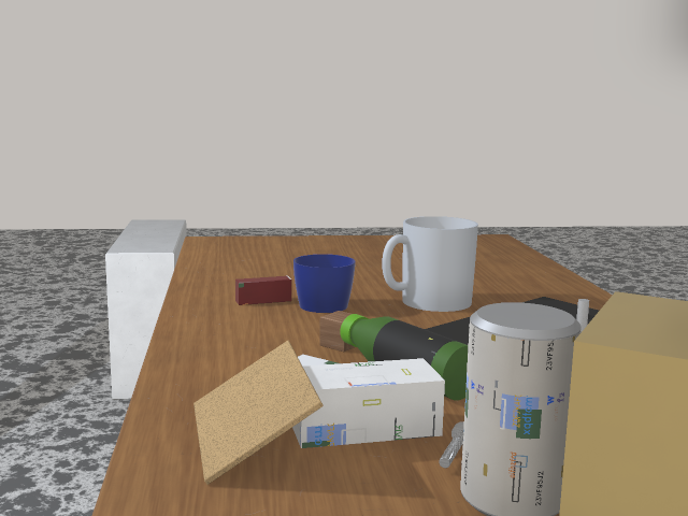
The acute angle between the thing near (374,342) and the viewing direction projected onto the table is 38°.
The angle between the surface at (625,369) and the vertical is 0°.
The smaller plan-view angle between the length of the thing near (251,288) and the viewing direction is 70°.
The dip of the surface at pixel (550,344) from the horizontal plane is 89°.
